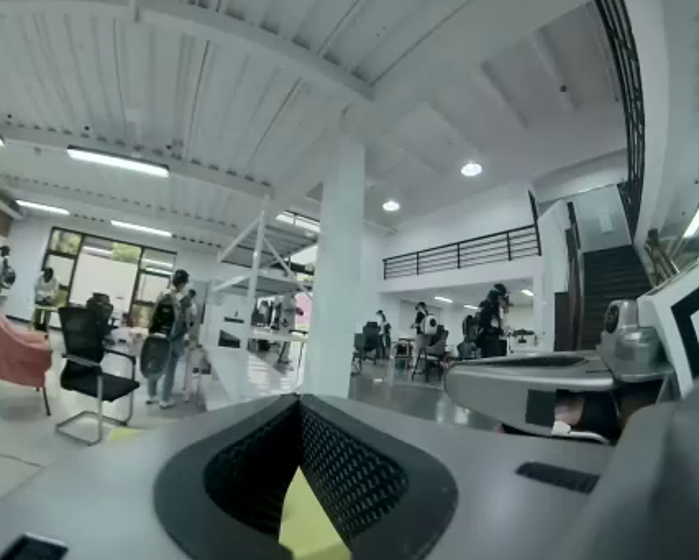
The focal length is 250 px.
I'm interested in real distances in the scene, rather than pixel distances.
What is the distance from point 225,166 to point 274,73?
148.3cm

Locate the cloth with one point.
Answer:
(312, 541)

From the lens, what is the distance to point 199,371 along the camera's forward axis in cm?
276.4

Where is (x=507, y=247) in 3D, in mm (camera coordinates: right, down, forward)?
(3722, -730, 5522)

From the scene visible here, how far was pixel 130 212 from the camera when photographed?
325.8 cm

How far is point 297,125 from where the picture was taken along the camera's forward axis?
2.032 metres

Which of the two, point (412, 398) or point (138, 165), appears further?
point (412, 398)

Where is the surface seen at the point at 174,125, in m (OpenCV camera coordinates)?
(-1.684, -1.583, 1.826)

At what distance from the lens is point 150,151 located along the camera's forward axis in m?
2.123

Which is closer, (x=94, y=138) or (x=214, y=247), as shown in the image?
(x=94, y=138)

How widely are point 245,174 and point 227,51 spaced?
65.34 inches

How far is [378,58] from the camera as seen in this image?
1383mm

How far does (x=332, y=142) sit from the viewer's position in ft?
6.295

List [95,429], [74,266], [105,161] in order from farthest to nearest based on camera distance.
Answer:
[74,266], [105,161], [95,429]

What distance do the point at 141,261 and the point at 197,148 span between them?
311.0 cm

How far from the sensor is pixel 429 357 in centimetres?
457.4

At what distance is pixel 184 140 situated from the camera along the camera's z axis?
2056 mm

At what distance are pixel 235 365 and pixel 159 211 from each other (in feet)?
11.418
